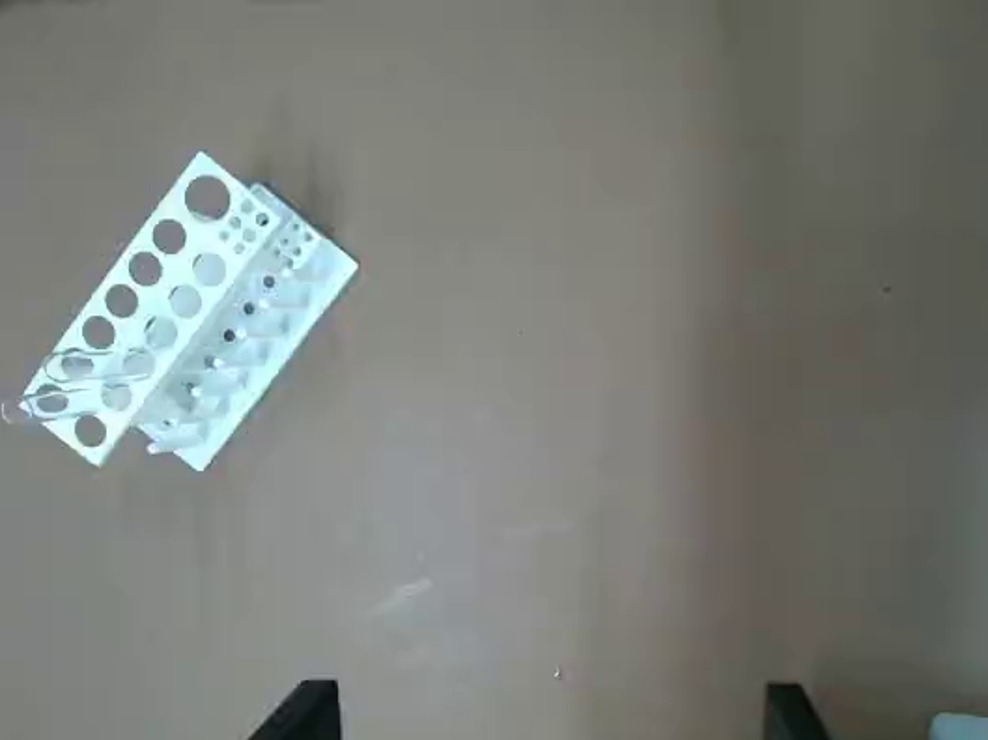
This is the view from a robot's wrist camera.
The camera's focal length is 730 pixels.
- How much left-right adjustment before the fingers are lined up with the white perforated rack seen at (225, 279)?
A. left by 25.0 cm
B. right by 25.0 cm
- A.
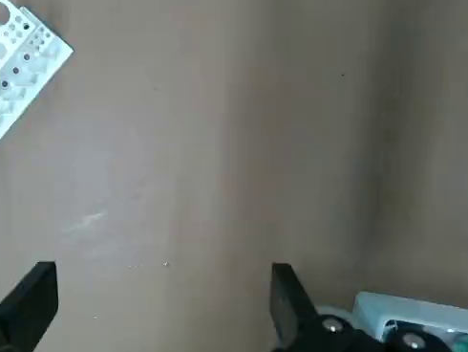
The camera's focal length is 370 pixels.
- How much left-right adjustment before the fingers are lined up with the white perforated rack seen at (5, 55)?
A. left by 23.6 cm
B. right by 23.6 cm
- A.
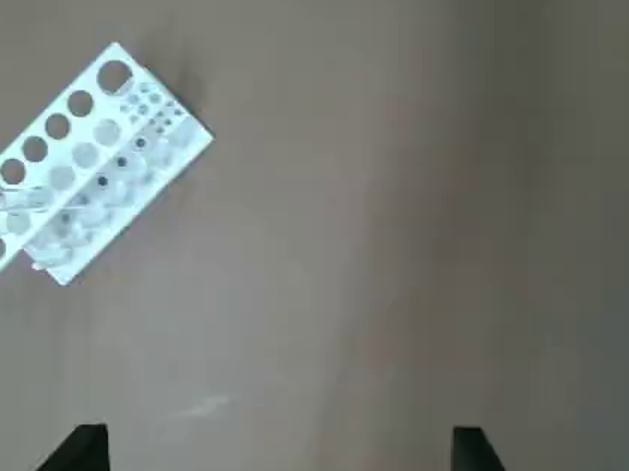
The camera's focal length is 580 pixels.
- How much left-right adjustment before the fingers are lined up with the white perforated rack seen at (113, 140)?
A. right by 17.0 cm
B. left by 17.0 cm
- B.
